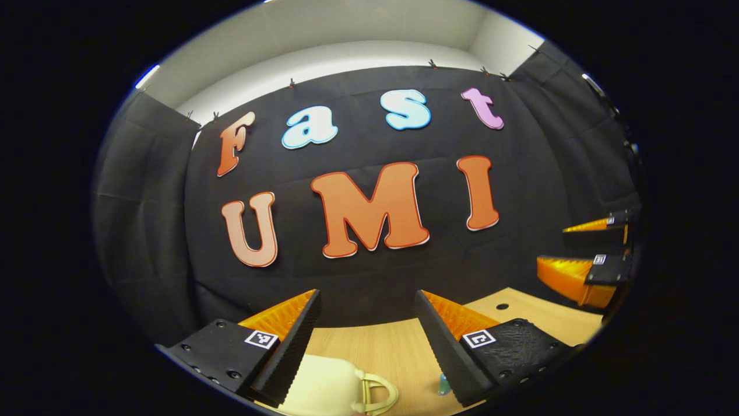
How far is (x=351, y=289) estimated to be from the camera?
651 millimetres

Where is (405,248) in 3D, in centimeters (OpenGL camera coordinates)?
(13.3, -16.8, -66.6)

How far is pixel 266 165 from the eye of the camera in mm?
630

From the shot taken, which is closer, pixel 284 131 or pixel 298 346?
pixel 298 346

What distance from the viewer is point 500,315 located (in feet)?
1.338

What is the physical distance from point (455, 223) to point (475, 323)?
2.177 ft

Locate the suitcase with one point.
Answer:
[324,389]

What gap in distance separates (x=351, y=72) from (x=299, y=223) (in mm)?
801

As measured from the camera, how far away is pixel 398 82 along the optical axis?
662 millimetres

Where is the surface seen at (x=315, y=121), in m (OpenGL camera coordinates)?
(-0.210, 0.388, -0.638)

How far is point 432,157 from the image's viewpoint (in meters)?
0.667

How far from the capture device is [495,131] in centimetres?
65.9

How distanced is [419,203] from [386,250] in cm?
22.7

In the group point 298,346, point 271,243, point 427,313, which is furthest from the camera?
point 271,243

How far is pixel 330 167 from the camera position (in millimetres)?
645

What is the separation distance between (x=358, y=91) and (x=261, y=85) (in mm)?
578

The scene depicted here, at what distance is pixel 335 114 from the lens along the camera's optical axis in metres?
0.645

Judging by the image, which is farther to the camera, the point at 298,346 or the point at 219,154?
the point at 219,154
